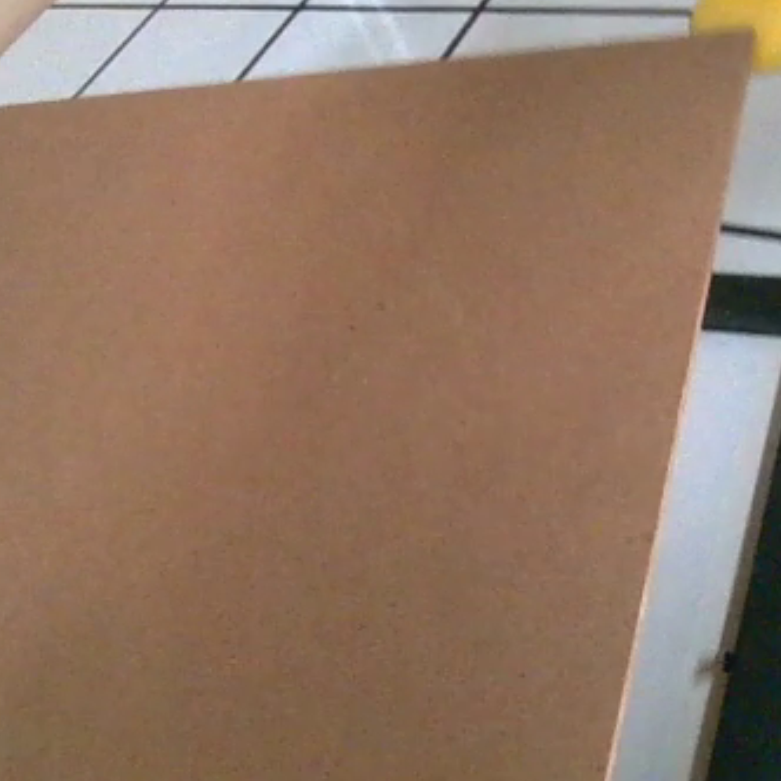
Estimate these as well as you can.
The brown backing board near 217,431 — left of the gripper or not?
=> Yes.
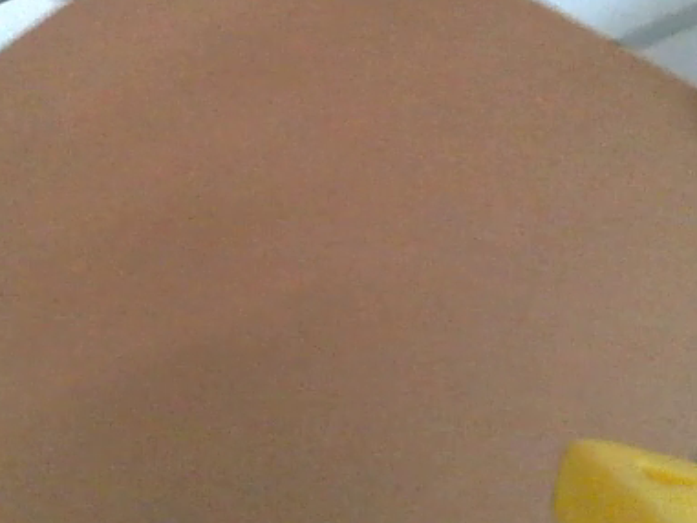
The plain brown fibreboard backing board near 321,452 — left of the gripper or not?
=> No.
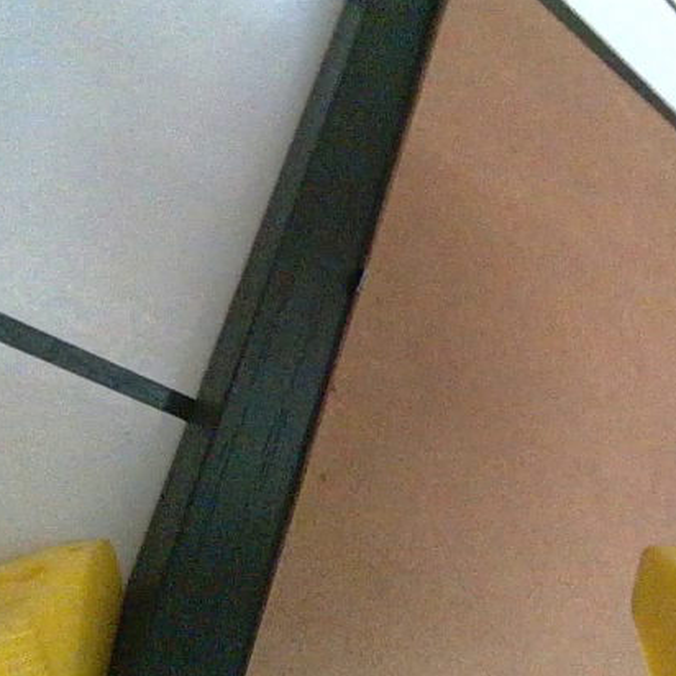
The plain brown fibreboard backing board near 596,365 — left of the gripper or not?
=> No.
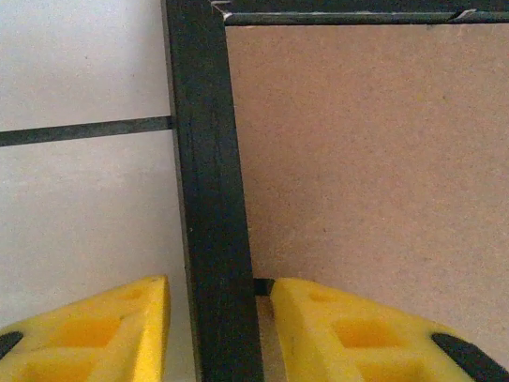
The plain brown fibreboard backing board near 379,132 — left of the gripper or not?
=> No.
